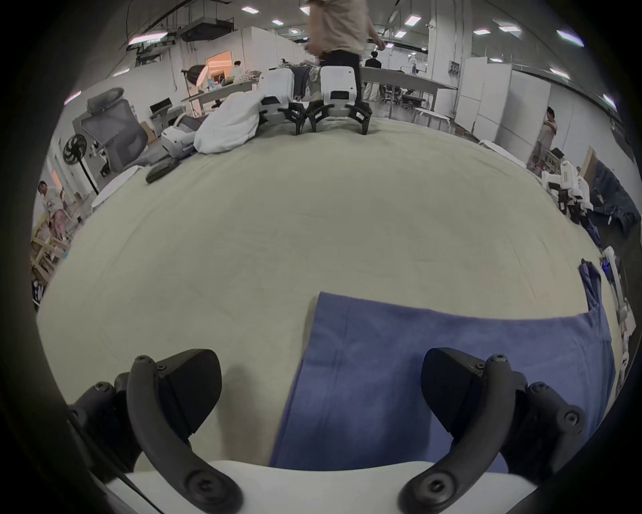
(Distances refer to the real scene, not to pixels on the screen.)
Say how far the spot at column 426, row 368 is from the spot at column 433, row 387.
Approximately 1.3 centimeters.

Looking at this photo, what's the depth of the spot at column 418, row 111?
110.2 centimeters, roughly.

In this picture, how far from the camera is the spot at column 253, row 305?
I'd estimate 12.0 centimeters.

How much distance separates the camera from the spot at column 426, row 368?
Depth: 7.8 centimeters.

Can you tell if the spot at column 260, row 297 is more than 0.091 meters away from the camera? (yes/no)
yes

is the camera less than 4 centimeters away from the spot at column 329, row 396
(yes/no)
no

